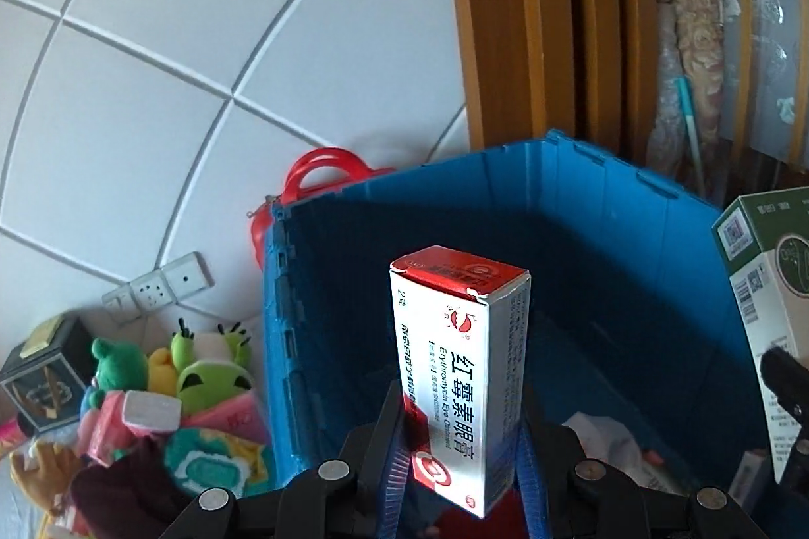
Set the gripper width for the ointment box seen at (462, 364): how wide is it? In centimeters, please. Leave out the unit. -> 3.0
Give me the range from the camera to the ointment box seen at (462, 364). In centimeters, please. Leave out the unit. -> 8.8
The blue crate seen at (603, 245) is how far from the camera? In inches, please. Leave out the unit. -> 19.6
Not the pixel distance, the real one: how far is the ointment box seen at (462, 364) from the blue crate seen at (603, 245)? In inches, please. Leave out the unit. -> 17.9
